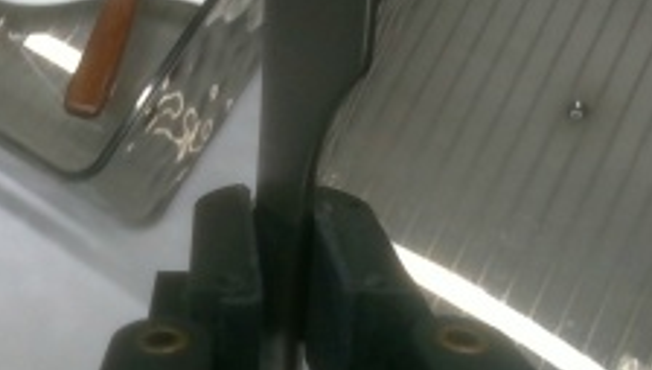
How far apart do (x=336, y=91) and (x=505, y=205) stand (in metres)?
0.18

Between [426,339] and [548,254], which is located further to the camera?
[548,254]

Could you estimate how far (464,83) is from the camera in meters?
0.27

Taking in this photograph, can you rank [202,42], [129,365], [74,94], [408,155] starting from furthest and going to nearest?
[408,155] > [74,94] > [202,42] > [129,365]

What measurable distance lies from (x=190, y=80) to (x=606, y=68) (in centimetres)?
16.6

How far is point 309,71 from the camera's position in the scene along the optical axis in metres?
0.08

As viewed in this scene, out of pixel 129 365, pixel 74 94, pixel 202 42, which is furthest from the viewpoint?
pixel 74 94

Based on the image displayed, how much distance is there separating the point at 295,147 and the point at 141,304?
0.18 meters

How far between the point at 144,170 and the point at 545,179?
5.91 inches

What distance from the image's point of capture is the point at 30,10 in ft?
0.88

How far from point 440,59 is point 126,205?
140 mm

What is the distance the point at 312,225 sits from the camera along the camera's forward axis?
9.0 centimetres

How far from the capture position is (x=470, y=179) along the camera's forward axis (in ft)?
0.83

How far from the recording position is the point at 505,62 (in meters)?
0.27

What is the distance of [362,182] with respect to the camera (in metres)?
0.25

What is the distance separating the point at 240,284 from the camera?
0.244 feet

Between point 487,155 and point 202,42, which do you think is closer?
point 202,42

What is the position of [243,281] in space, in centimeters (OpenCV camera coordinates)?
(-1.0, 1.2, 7.5)

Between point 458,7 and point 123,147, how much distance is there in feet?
0.53

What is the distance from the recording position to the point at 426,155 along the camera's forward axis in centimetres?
25.4

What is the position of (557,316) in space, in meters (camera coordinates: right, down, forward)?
(0.081, 0.047, 0.240)

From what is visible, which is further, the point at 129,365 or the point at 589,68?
the point at 589,68

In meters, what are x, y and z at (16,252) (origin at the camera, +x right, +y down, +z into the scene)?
(-0.126, 0.027, 0.241)
